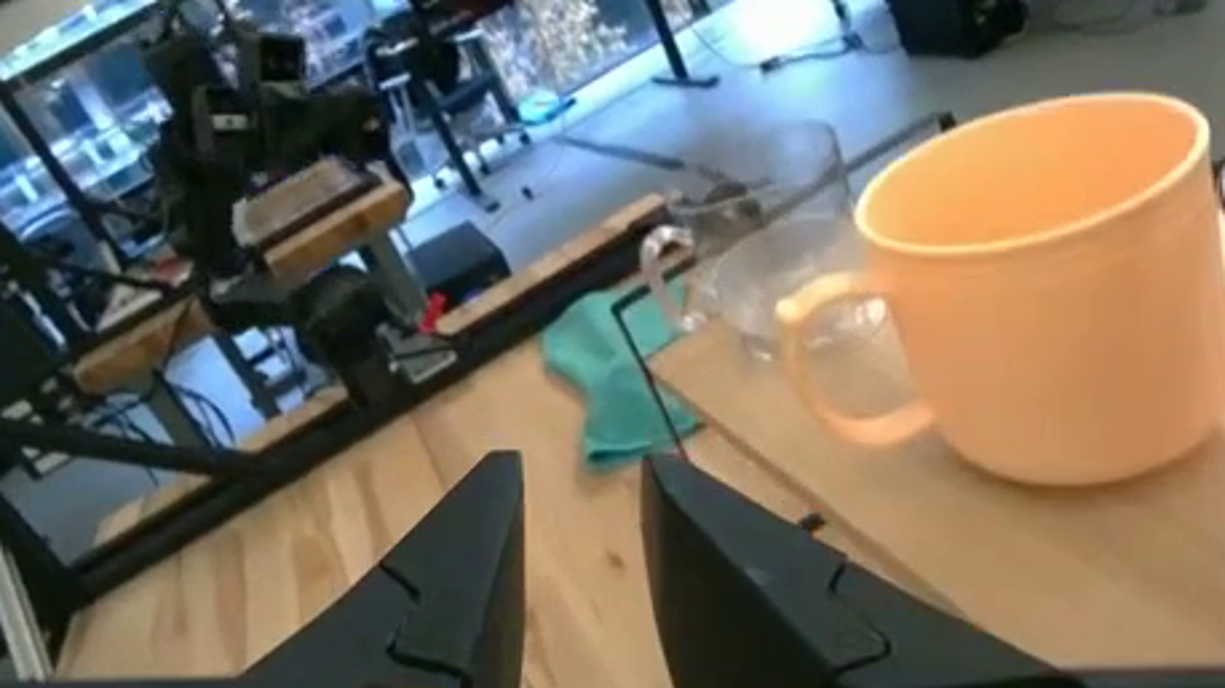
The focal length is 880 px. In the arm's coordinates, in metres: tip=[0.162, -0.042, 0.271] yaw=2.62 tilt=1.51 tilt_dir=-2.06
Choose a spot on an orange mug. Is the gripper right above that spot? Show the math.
Orange mug: pixel (1079, 341)
Spot straight below the gripper: below the image
Gap right in the image ≈ 0.105 m
Gap up in the image ≈ 0.106 m
Image right, in the arm's axes = (cos(yaw), sin(yaw)) = (cos(2.62), sin(2.62)) = (-0.867, 0.498)
Image up, in the arm's axes = (-sin(yaw), cos(yaw)) = (-0.498, -0.867)
Move = gap right × image right + gap up × image up = 0.105 × (-0.867, 0.498) + 0.106 × (-0.498, -0.867) = (-0.144, -0.040) m
New position = tip + move = (0.162, -0.042) + (-0.144, -0.040) = (0.018, -0.082) m
Distance to move = √((-0.144)² + (-0.040)²) = 0.149 m
Lined up (within 0.02 m)? 0.149 ≥ 0.02, so no
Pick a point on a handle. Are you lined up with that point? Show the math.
Handle: pixel (873, 432)
Spot straight below the gripper: below the image
Gap right in the image ≈ 0.058 m
Gap up in the image ≈ 0.148 m
Image right, in the arm's axes = (cos(yaw), sin(yaw)) = (cos(2.62), sin(2.62)) = (-0.867, 0.498)
Image up, in the arm's axes = (-sin(yaw), cos(yaw)) = (-0.498, -0.867)
Move = gap right × image right + gap up × image up = 0.058 × (-0.867, 0.498) + 0.148 × (-0.498, -0.867) = (-0.124, -0.099) m
New position = tip + move = (0.162, -0.042) + (-0.124, -0.099) = (0.038, -0.141) m
Distance to move = √((-0.124)² + (-0.099)²) = 0.159 m
Lined up (within 0.02 m)? 0.159 ≥ 0.02, so no
